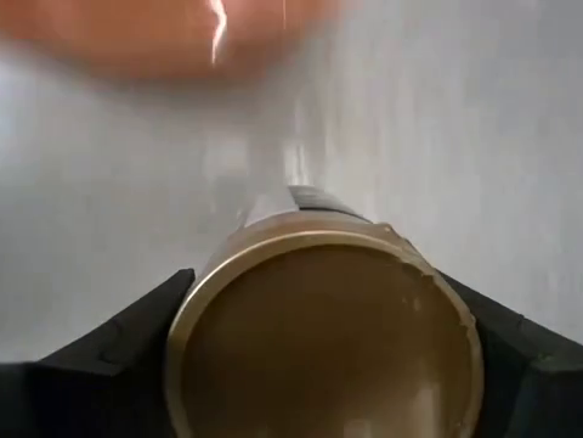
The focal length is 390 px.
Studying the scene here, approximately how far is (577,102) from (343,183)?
168 millimetres

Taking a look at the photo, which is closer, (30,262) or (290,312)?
(290,312)

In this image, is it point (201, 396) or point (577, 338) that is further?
point (577, 338)

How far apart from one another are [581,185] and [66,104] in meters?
0.339

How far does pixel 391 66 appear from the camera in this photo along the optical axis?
0.256 meters

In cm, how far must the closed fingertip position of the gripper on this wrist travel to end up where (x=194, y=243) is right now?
14.9

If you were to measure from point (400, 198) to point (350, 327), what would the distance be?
0.199 meters

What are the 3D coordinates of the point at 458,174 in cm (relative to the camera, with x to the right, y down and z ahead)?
(10.9, -2.9, 26.4)

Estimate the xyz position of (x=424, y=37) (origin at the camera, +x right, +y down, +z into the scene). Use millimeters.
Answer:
(85, -117, 258)

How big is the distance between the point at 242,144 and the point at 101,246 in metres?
0.108

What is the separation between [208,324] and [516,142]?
0.266 meters

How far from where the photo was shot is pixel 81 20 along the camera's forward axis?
0.746 feet

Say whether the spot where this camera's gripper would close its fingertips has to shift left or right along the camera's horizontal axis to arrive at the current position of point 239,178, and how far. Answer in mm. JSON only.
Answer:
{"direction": "left", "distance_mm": 36}

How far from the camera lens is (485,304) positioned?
86 millimetres

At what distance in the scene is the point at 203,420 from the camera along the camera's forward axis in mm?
73

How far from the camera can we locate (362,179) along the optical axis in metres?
0.256

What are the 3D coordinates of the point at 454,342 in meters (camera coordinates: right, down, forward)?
(0.030, 0.023, 0.074)

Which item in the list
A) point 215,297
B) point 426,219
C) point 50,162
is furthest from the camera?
point 426,219

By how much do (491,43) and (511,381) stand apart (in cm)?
26.0

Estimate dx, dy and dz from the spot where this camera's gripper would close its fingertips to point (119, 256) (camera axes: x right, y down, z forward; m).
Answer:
(-0.111, 0.003, 0.128)

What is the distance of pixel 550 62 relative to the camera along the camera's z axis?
0.884 ft

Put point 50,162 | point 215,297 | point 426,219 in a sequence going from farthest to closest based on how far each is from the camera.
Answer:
point 426,219
point 50,162
point 215,297

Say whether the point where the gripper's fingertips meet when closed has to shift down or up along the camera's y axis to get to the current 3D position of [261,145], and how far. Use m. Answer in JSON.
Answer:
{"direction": "up", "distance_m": 0.066}

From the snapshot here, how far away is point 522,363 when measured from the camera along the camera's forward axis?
0.064 metres

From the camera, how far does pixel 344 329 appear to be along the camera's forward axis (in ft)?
0.239

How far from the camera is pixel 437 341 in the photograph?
0.244 feet

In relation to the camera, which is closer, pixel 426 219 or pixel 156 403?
pixel 156 403
